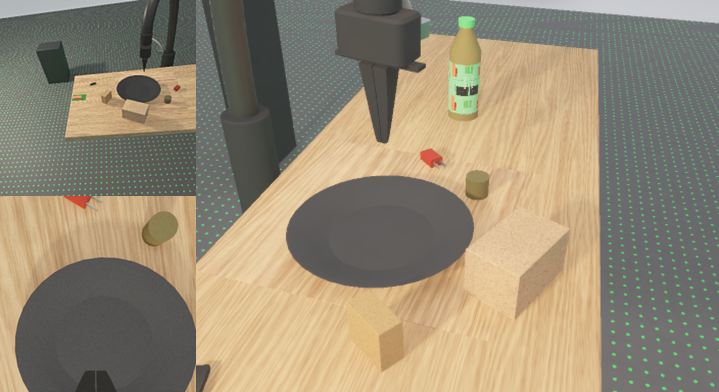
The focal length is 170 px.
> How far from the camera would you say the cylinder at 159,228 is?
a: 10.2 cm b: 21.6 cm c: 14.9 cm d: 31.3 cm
b
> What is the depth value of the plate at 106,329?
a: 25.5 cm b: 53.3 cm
a
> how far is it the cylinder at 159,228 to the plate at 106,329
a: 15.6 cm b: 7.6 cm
a
